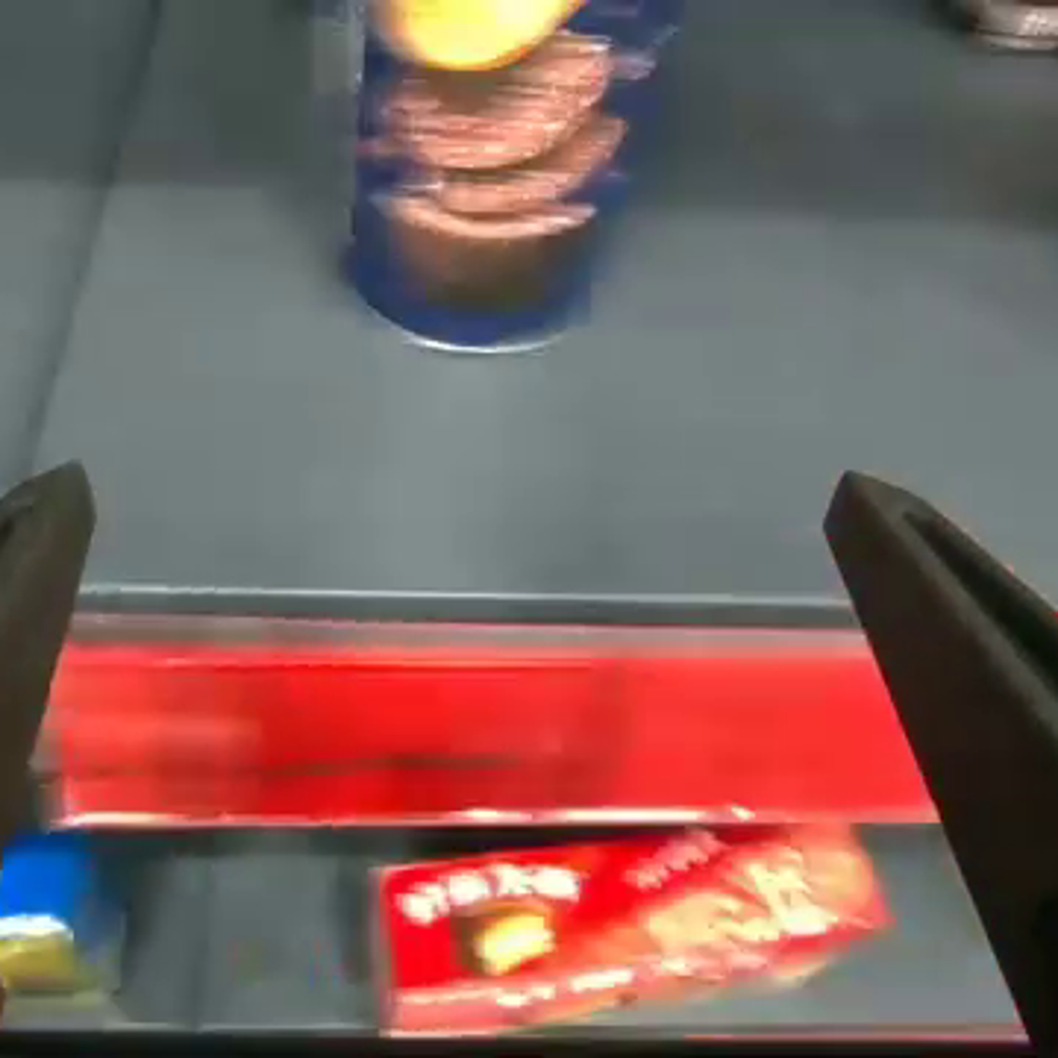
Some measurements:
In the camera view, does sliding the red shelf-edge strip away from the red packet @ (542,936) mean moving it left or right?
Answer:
left
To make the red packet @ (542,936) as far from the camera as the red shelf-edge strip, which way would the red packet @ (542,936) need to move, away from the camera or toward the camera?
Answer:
toward the camera
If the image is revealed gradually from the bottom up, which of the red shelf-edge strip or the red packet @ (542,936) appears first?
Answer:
the red packet
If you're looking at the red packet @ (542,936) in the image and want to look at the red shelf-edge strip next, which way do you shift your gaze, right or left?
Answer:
left
